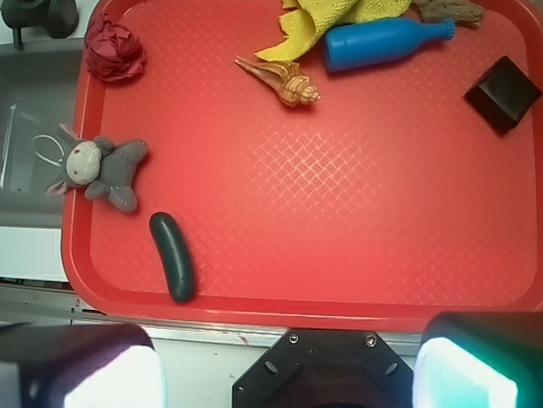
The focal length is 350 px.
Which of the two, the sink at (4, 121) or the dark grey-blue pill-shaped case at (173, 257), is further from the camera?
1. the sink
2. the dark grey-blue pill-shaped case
1
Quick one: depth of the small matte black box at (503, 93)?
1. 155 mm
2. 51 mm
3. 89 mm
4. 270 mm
4
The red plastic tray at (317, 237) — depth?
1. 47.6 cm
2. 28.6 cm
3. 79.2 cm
2
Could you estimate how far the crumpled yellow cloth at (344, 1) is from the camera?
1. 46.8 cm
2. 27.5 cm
2
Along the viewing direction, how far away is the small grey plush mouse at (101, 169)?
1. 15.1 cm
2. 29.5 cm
2
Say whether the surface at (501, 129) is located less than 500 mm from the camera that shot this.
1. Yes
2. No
1
